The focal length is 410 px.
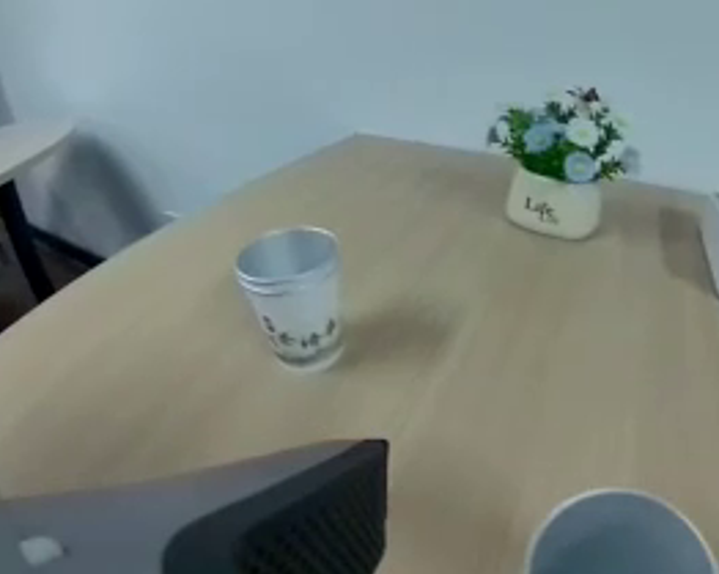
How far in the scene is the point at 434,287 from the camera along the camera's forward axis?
430mm

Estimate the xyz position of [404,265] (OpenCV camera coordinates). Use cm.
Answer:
(4.9, -2.4, 47.1)

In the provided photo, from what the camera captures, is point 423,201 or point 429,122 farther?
point 429,122

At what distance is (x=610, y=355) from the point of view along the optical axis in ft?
1.031

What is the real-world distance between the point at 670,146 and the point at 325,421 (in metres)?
0.675

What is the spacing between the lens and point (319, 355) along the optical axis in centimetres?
34.3

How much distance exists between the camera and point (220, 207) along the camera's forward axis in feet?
2.109

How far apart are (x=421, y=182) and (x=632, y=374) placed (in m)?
0.461

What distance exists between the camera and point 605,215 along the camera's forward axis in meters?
0.514

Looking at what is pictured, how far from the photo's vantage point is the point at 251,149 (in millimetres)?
1099

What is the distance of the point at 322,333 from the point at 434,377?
93mm

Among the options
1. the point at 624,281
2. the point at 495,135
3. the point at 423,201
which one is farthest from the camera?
the point at 423,201

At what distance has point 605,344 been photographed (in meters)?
0.327

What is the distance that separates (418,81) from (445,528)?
74.9 centimetres

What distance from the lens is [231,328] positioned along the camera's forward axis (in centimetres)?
41.5

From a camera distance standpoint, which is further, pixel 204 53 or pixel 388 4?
pixel 204 53

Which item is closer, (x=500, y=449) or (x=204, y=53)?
(x=500, y=449)

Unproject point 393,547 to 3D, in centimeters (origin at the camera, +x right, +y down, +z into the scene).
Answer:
(1.0, 15.3, 23.4)

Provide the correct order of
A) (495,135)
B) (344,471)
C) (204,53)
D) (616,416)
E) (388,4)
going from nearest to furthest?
(344,471) < (616,416) < (495,135) < (388,4) < (204,53)

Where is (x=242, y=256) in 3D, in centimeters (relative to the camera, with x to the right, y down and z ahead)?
(-8.7, -2.1, 33.0)

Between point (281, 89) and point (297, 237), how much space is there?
2.429 ft

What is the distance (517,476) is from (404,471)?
7.5 cm

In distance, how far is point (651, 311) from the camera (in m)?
0.346
